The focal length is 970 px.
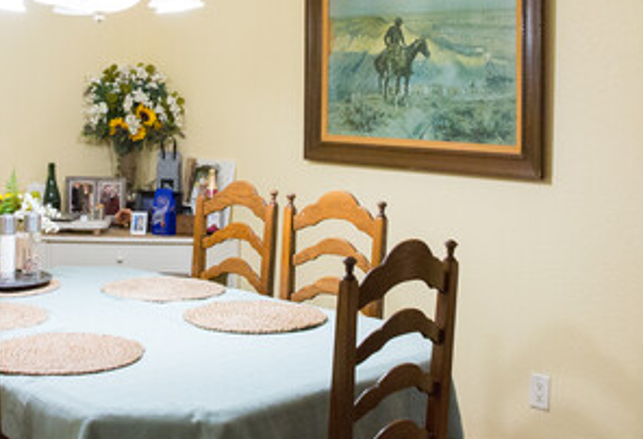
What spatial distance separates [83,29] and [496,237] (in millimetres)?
2146

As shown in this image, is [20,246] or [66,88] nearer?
[20,246]

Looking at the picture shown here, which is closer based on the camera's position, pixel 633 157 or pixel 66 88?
pixel 633 157

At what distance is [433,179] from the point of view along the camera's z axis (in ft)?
12.2

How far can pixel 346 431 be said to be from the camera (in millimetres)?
1968

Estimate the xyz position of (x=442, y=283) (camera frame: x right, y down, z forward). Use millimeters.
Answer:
(251, 133, 2142)

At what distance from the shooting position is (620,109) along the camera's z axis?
3.28 meters

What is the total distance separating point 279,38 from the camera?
13.6 ft

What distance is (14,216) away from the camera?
2.92 metres

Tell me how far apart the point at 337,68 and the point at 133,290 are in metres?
1.44

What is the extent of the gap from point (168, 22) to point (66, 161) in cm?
83

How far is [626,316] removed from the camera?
3338 mm

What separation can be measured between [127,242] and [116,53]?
116 cm

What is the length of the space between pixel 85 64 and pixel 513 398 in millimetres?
2393

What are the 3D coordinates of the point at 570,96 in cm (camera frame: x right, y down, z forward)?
(83, -42, 338)

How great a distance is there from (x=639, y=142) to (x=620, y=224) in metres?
0.28

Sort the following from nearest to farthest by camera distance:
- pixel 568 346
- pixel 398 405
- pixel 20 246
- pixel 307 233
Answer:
pixel 398 405, pixel 20 246, pixel 568 346, pixel 307 233

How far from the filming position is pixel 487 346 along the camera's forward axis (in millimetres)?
3669

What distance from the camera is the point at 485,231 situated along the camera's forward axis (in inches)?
142

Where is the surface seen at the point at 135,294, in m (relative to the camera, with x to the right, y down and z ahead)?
(-0.55, 0.22, 2.88)

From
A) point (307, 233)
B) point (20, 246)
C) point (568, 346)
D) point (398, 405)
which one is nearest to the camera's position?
point (398, 405)

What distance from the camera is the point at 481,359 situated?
370cm
